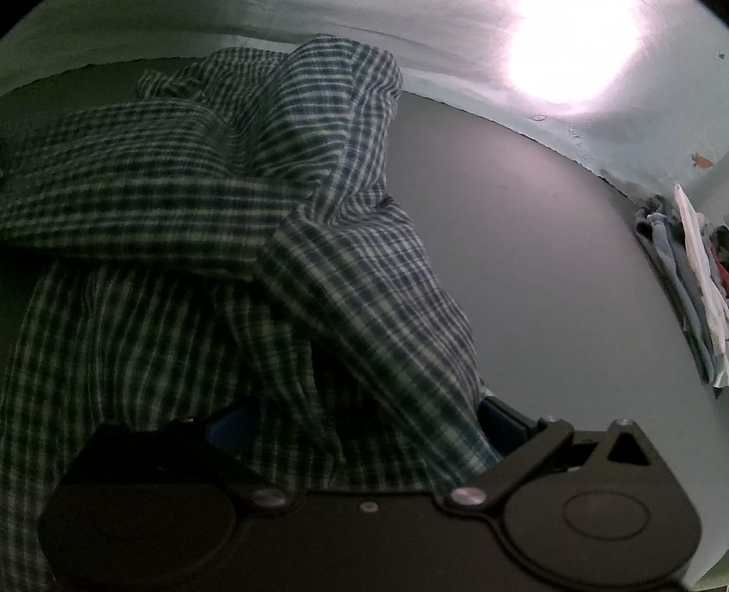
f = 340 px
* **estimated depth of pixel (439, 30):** 0.302 meters.
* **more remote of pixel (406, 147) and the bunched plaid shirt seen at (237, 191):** Pixel (406, 147).
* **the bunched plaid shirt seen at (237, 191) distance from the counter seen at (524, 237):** 0.240 meters.
